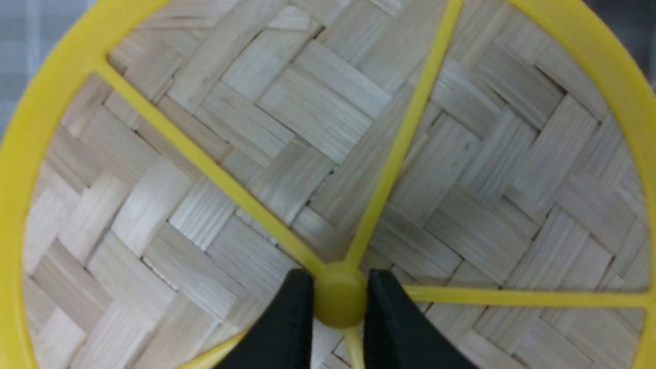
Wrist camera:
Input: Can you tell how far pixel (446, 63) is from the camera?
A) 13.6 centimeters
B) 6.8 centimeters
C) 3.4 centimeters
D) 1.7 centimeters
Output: A
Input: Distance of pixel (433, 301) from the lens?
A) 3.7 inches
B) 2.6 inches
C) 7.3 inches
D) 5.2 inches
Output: D
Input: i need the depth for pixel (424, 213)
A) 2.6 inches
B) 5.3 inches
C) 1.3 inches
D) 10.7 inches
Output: B
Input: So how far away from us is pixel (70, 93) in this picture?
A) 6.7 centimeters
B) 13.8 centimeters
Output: B
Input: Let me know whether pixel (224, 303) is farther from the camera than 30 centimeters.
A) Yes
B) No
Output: B
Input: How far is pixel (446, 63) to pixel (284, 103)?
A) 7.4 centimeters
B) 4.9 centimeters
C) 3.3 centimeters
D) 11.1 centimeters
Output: B
